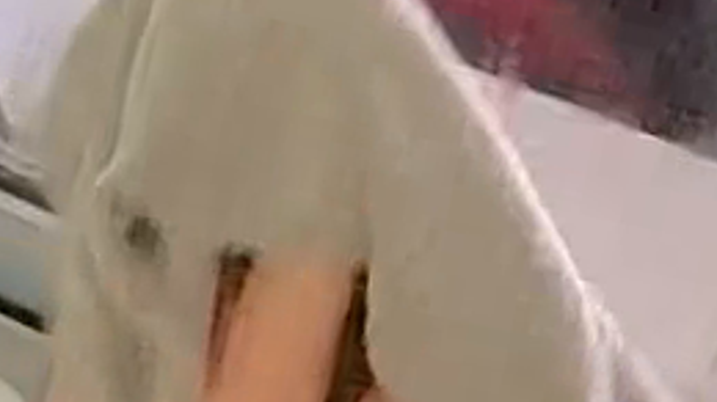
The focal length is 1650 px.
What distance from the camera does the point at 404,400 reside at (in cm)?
34.4

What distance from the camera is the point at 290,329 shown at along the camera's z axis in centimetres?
33.8

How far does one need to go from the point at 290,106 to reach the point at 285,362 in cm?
5.3

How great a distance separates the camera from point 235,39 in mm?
324

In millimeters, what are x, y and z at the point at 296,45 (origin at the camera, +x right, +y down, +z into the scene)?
(-12, -30, 325)

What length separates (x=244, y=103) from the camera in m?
0.326

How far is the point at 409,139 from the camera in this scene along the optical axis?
328mm

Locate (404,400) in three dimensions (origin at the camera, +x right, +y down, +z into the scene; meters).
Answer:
(0.009, 0.042, 0.344)

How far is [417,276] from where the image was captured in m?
0.334

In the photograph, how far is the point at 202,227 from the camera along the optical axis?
1.077 ft

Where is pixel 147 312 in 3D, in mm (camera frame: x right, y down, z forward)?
(-41, 22, 331)

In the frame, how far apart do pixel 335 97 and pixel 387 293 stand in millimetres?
42

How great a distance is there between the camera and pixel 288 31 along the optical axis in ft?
1.065

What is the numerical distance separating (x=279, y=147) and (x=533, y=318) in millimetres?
61

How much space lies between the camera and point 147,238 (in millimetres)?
327

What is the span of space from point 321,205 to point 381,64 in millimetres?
30

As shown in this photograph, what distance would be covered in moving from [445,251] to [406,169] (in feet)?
0.061
